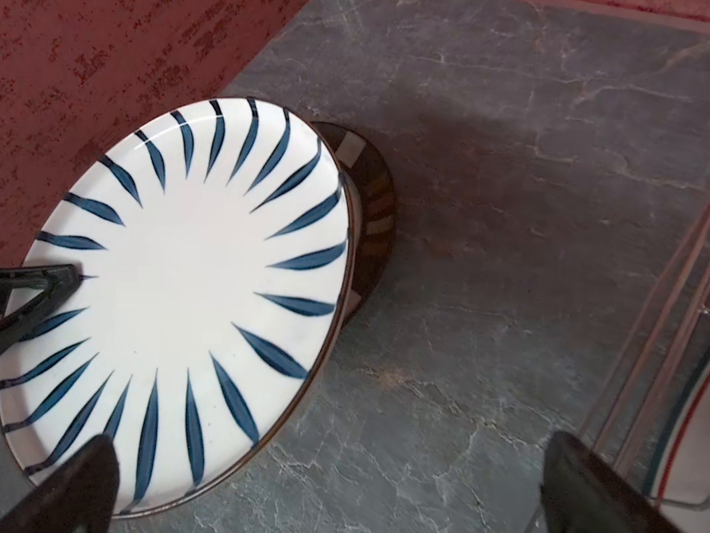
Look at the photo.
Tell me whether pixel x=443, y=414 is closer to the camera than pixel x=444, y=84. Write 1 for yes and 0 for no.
1
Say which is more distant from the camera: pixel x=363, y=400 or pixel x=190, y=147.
Pixel x=363, y=400
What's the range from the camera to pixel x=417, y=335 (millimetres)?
331 mm
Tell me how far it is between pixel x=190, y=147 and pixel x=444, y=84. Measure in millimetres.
265 mm
